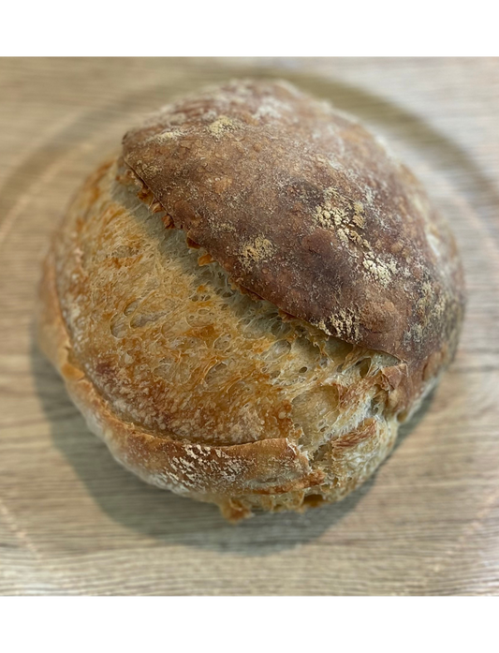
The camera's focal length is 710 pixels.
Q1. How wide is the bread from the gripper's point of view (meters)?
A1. 0.210 meters

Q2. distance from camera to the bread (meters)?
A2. 0.332 meters

